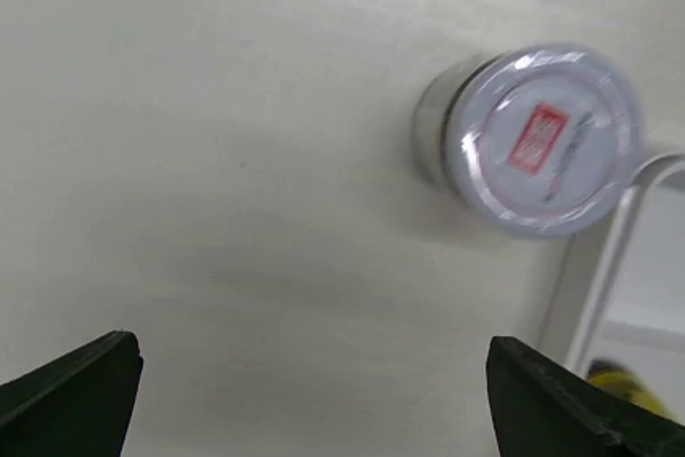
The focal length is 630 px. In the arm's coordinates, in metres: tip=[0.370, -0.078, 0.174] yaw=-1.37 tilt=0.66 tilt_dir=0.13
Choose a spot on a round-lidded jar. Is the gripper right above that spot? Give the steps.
Round-lidded jar: pixel (531, 134)
Going straight down, the gripper lands at: (306, 237)
Gap right in the image ≈ 0.071 m
Gap up in the image ≈ 0.050 m
Image right, in the arm's axes = (cos(yaw), sin(yaw)) = (cos(-1.37), sin(-1.37)) = (0.199, -0.980)
Image up, in the arm's axes = (-sin(yaw), cos(yaw)) = (0.980, 0.199)
Move = gap right * image right + gap up * image up = 0.071 * (0.199, -0.980) + 0.050 * (0.980, 0.199) = (0.063, -0.060) m
Target = tip + move = (0.370, -0.078) + (0.063, -0.060) = (0.433, -0.138) m
Distance to move = sqrt(0.063^2 + (-0.060)^2) = 0.087 m
Lined up (within 0.02 m)? 0.087 >= 0.02, so no
